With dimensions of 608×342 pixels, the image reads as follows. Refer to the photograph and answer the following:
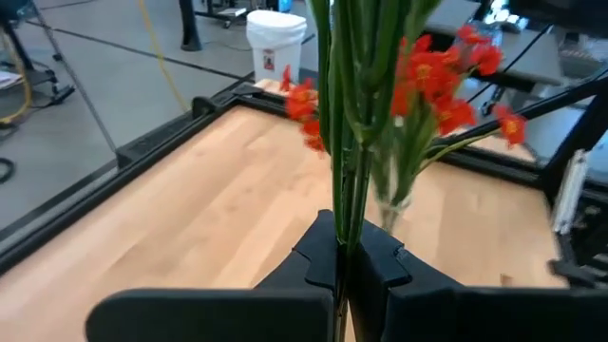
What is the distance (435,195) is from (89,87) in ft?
10.052

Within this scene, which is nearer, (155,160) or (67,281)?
(67,281)

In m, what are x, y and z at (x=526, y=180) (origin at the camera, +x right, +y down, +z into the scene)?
(0.465, 0.014, 0.643)

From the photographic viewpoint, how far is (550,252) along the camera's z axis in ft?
1.692

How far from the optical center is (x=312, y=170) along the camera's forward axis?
2.067ft

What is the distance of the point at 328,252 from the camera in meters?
0.073

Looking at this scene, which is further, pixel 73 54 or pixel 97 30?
pixel 97 30

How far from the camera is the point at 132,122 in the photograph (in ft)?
7.582

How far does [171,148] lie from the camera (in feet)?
2.098

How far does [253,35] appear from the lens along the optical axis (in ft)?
8.064

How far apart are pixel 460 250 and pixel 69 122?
106.31 inches

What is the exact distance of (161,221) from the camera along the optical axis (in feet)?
1.630

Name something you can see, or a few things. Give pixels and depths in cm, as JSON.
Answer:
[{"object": "white bucket", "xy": [274, 43], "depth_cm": 243.1}]

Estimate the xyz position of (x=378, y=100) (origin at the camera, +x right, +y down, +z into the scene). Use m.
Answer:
(0.016, -0.016, 0.066)

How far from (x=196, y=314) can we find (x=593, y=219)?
774mm

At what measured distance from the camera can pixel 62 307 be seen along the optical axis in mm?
381

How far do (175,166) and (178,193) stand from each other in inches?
3.07

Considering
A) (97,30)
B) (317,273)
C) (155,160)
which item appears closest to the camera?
(317,273)
